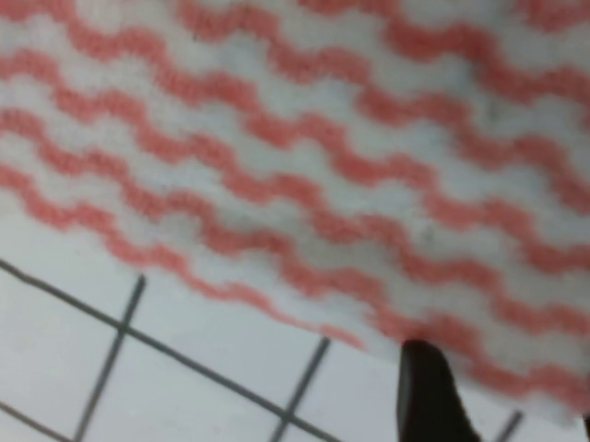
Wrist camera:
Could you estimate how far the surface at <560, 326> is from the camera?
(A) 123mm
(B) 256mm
A
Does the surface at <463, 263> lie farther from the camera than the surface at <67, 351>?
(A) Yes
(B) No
B
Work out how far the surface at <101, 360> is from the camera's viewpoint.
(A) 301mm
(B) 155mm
B
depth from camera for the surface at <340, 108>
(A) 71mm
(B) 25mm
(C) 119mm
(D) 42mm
C
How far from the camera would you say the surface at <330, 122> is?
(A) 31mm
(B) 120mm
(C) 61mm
B
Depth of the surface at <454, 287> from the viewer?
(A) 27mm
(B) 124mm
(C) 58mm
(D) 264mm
B
